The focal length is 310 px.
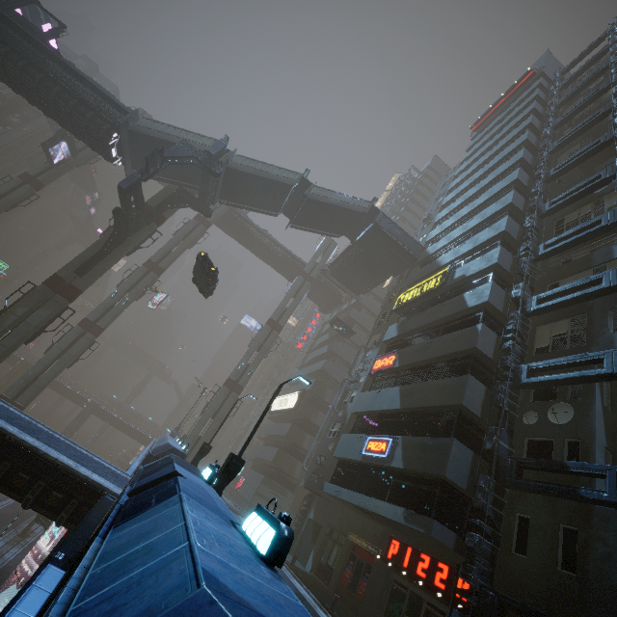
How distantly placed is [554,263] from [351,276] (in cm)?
2073

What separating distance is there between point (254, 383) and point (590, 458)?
242 feet

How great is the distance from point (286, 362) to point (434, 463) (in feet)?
196

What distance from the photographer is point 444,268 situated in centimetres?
2309

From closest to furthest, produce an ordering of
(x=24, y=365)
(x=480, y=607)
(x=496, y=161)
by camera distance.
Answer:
(x=480, y=607) → (x=496, y=161) → (x=24, y=365)

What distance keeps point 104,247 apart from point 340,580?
87.7 ft

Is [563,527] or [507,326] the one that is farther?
[507,326]

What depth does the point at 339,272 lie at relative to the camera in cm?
3734

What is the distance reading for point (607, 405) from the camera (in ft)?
39.8

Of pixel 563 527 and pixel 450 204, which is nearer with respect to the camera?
pixel 563 527

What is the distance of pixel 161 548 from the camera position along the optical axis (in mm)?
2846

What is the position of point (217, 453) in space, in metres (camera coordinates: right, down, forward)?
(-20.73, 33.01, 70.19)

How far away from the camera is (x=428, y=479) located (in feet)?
40.9

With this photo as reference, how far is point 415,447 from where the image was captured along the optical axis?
13.7 meters

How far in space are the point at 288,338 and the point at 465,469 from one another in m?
59.8

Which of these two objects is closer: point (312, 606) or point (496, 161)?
point (312, 606)

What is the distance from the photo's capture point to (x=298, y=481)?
3391 centimetres

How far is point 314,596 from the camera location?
46.8 ft

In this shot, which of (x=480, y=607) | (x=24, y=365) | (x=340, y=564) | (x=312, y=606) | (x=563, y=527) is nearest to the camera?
(x=480, y=607)

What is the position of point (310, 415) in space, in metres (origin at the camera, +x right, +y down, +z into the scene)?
(0.29, 12.61, 36.53)

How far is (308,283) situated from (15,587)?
129ft

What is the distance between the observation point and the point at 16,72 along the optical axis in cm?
2134

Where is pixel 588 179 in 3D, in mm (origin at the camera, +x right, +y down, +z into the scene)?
(15475, -7112, 17047)
